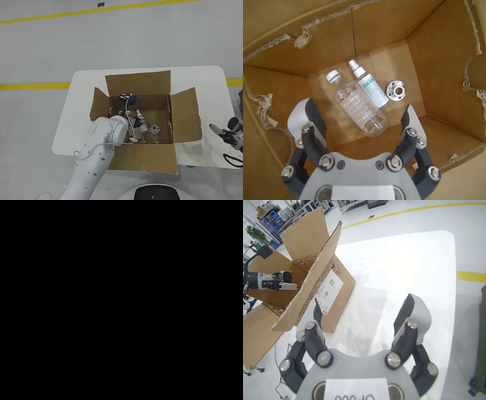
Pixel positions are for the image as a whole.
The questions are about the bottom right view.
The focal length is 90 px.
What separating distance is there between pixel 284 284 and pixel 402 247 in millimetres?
473

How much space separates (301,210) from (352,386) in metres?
5.80

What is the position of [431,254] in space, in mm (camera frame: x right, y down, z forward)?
(241, -165, 318)

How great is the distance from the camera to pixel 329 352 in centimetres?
5.7

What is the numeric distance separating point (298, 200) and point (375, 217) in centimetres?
416.7

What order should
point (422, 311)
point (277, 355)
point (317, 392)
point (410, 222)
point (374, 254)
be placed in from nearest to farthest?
point (317, 392) < point (422, 311) < point (374, 254) < point (277, 355) < point (410, 222)

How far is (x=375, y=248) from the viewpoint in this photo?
17.81 inches

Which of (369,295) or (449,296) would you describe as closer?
(449,296)

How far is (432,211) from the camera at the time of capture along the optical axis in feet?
4.31

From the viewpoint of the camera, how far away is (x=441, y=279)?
0.27m

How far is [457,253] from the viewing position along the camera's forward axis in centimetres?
89.7

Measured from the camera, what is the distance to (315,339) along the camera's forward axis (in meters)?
0.07

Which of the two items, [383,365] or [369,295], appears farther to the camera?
[369,295]

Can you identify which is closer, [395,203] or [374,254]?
[374,254]

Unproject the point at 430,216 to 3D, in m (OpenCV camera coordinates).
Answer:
(1.038, -1.304, 1.281)

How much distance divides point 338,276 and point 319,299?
0.313ft

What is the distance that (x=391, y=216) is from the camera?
1.67m

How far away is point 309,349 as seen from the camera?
0.06m

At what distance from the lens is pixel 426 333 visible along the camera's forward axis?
233 millimetres

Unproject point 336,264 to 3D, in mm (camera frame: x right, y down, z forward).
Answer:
(-89, -111, 278)

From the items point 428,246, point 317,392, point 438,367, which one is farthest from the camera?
point 428,246

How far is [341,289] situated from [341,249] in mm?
419

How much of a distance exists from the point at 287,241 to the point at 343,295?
0.32 m
